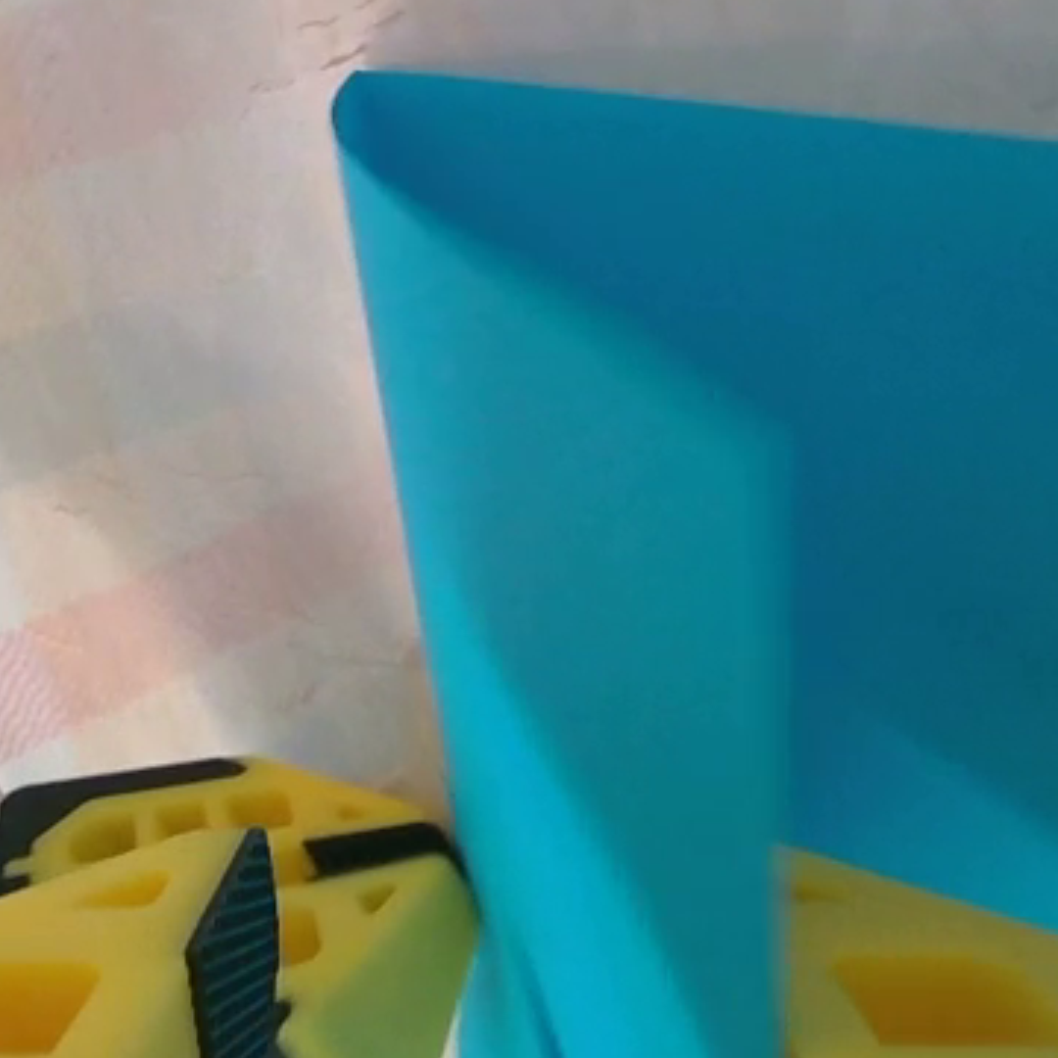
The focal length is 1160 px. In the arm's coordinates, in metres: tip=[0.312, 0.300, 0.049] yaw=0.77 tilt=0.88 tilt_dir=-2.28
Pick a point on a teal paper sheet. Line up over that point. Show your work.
Teal paper sheet: at (897, 498)
Going straight down, the gripper lands at: (756, 677)
Offset right in the image ~ 0.012 m
Offset up in the image ~ 0.028 m
Image right, in the arm's axes = (cos(yaw), sin(yaw)) = (cos(0.77), sin(0.77)) = (0.718, 0.696)
Image up, in the arm's axes = (-sin(yaw), cos(yaw)) = (-0.696, 0.718)
Move = offset right * image right + offset up * image up = 0.012 * (0.718, 0.696) + 0.028 * (-0.696, 0.718) = (-0.011, 0.028) m
Goal = tip + move = (0.312, 0.300) + (-0.011, 0.028) = (0.301, 0.328) m
Length of the move = sqrt((-0.011)**2 + 0.028**2) = 0.030 m
Already lined up (within 0.02 m)? 0.030 >= 0.02, so no
